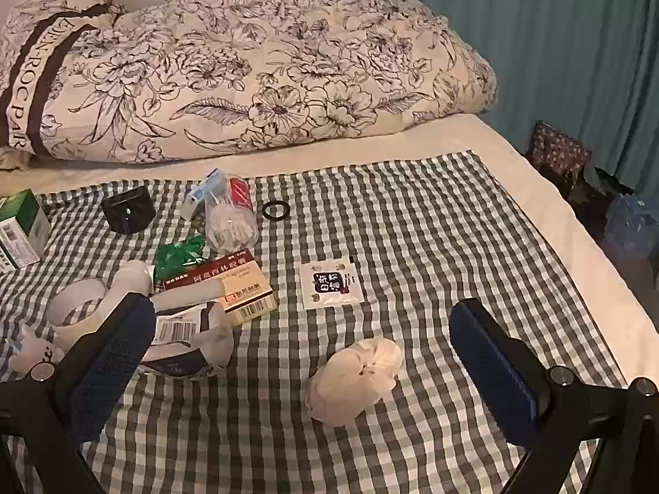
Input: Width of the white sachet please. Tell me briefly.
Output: The white sachet: about 64 mm.
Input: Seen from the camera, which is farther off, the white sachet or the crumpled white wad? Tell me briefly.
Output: I'd go with the white sachet.
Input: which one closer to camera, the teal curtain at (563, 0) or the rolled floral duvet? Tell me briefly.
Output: The rolled floral duvet is nearer.
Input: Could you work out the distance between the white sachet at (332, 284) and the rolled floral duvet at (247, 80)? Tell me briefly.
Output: Somewhere around 395 mm.
